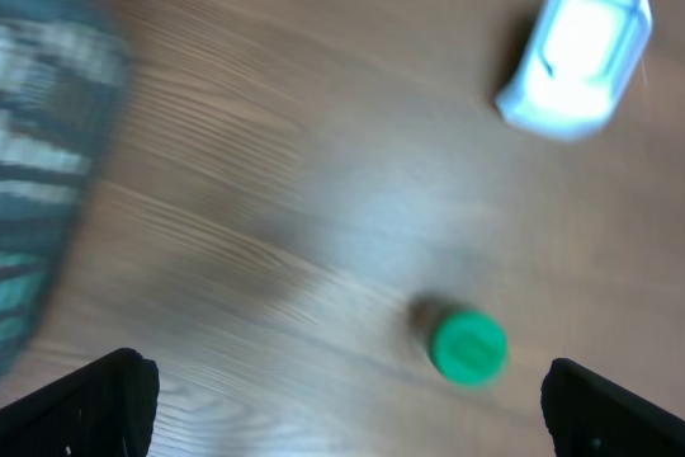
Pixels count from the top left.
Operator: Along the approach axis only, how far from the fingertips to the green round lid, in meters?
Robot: 0.206
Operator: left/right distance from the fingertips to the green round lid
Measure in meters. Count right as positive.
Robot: +0.104
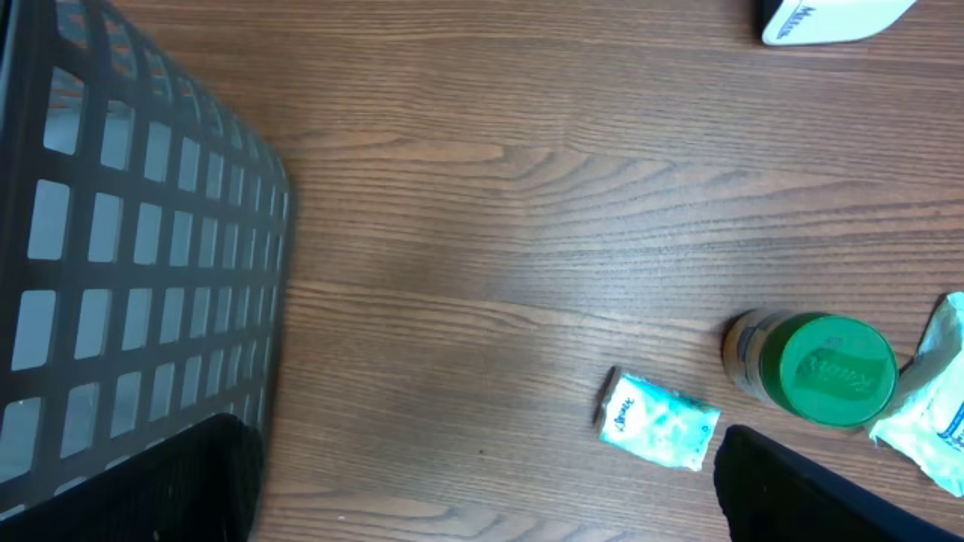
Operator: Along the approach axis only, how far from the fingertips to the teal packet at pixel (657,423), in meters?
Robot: 0.191
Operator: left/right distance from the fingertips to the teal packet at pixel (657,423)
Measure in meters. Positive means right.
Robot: +0.122
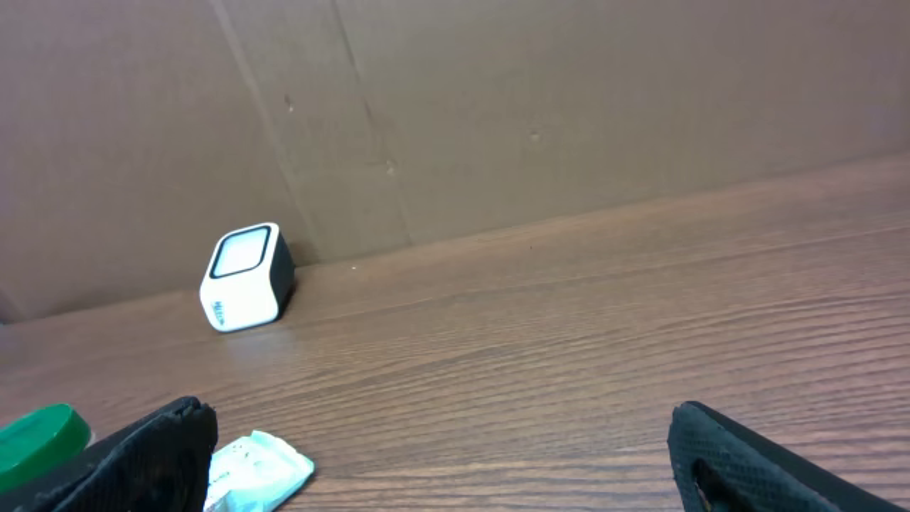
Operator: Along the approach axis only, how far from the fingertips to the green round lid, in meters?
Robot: 0.157
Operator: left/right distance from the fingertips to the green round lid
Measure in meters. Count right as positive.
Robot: -0.276
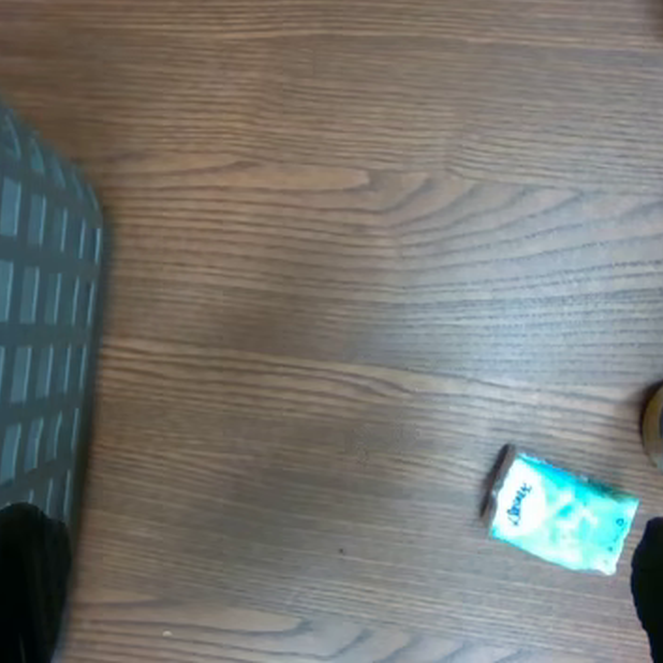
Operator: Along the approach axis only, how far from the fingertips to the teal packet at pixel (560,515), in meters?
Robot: 0.191
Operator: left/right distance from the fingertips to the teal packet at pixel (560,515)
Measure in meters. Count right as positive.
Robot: +0.122
